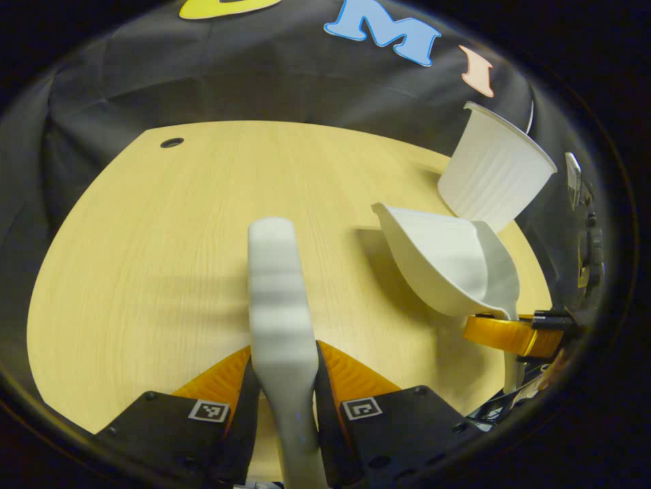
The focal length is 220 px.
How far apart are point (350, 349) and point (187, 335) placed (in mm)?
155

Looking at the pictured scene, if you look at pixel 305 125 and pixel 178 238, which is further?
pixel 305 125

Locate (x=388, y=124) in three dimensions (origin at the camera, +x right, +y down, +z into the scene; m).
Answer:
(0.232, -0.447, 0.605)

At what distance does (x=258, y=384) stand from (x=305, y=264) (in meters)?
0.161

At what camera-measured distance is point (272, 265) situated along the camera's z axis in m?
0.130

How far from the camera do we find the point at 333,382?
0.293ft

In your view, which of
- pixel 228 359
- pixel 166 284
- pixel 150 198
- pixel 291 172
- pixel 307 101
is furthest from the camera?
pixel 307 101

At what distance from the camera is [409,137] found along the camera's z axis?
0.653m

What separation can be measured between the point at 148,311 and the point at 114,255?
11.0cm

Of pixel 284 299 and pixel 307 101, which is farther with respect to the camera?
pixel 307 101

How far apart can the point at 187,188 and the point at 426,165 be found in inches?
24.78

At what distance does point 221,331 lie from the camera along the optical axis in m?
0.164

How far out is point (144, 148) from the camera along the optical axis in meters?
0.337

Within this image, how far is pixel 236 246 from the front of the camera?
0.762 feet

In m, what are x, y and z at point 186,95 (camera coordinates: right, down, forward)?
(-0.358, -0.493, 0.378)

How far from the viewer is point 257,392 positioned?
0.266 feet

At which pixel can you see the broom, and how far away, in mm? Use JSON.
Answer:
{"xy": [277, 292], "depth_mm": 120}

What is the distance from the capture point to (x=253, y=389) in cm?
8.0
